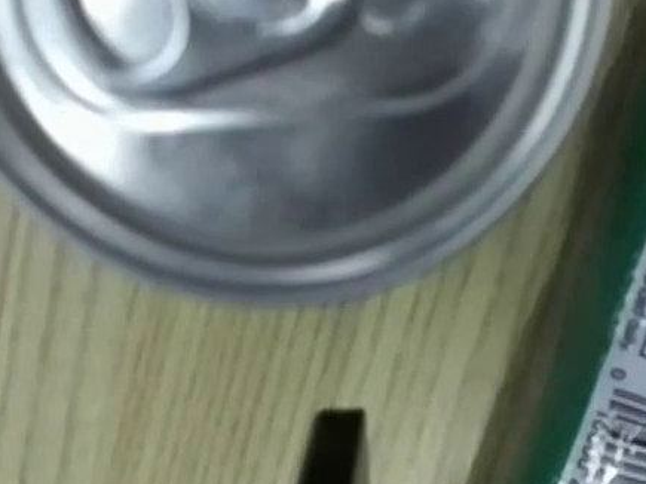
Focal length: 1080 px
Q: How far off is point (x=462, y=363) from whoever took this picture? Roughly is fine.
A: Roughly 195 millimetres.
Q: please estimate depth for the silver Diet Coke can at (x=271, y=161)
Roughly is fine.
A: Around 88 millimetres.
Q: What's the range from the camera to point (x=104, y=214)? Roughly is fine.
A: The camera is 89 millimetres from point (x=104, y=214).
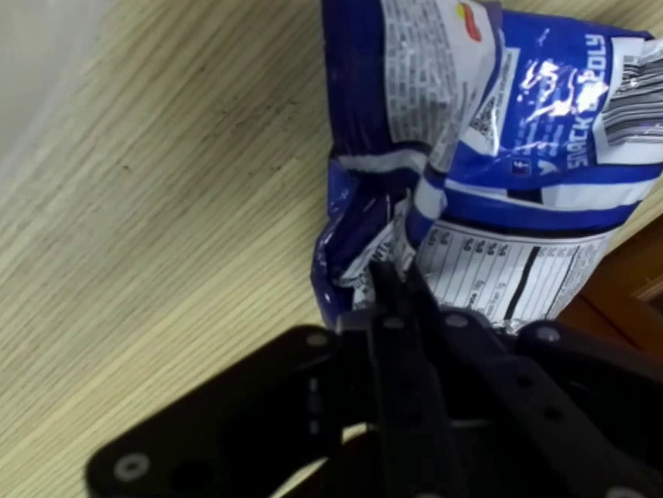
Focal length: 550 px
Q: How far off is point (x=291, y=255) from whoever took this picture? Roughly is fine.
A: Roughly 216 millimetres.
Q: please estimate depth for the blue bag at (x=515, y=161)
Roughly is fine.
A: Around 160 millimetres.
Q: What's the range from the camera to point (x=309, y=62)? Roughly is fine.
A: The camera is 181 millimetres from point (x=309, y=62).
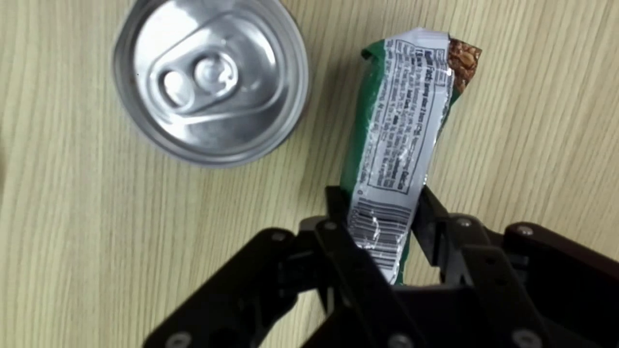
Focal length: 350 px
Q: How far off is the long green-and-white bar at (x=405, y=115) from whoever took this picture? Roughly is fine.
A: Roughly 142 millimetres.
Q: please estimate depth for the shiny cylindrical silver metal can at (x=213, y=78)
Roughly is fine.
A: Around 99 millimetres.
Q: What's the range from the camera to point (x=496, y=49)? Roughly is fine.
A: The camera is 202 millimetres from point (x=496, y=49).
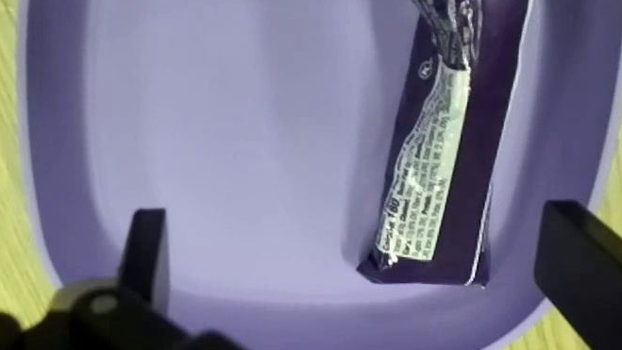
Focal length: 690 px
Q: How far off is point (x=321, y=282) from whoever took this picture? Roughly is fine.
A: Roughly 269 millimetres.
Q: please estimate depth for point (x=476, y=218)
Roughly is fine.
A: Around 234 millimetres.
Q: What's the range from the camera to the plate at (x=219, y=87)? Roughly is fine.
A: The camera is 236 millimetres from the plate at (x=219, y=87).
